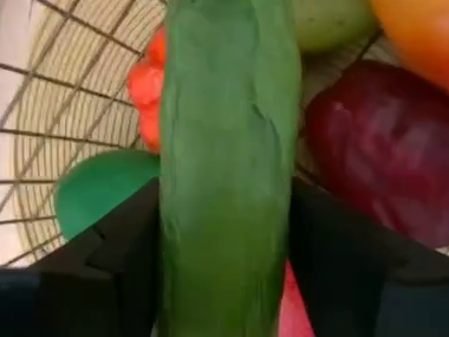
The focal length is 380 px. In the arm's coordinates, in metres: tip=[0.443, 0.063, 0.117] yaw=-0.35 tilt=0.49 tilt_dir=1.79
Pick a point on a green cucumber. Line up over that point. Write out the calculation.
Green cucumber: at (230, 112)
Going straight down, the gripper lands at: (221, 195)
Gap right in the picture ≈ 0.009 m
Gap up in the picture ≈ 0.020 m
Picture right, in the arm's axes = (cos(yaw), sin(yaw)) = (cos(-0.35), sin(-0.35)) = (0.939, -0.343)
Picture up, in the arm's axes = (-sin(yaw), cos(yaw)) = (0.343, 0.939)
Move = gap right × picture right + gap up × picture up = 0.009 × (0.939, -0.343) + 0.020 × (0.343, 0.939) = (0.015, 0.016) m
Target = tip + move = (0.443, 0.063) + (0.015, 0.016) = (0.458, 0.079) m
Distance to move = √(0.015² + 0.016²) = 0.022 m
Already lined up (within 0.02 m)? 0.022 ≥ 0.02, so no
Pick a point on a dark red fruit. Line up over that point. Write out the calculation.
Dark red fruit: at (408, 149)
Going straight down, the gripper lands at: (221, 195)
Gap right in the picture ≈ 0.060 m
Gap up in the picture ≈ 0.012 m
Picture right, in the arm's axes = (cos(yaw), sin(yaw)) = (cos(-0.35), sin(-0.35)) = (0.939, -0.343)
Picture up, in the arm's axes = (-sin(yaw), cos(yaw)) = (0.343, 0.939)
Move = gap right × picture right + gap up × picture up = 0.060 × (0.939, -0.343) + 0.012 × (0.343, 0.939) = (0.060, -0.009) m
Target = tip + move = (0.443, 0.063) + (0.060, -0.009) = (0.503, 0.054) m
Distance to move = √(0.060² + (-0.009)²) = 0.061 m
Already lined up (within 0.02 m)? 0.061 ≥ 0.02, so no
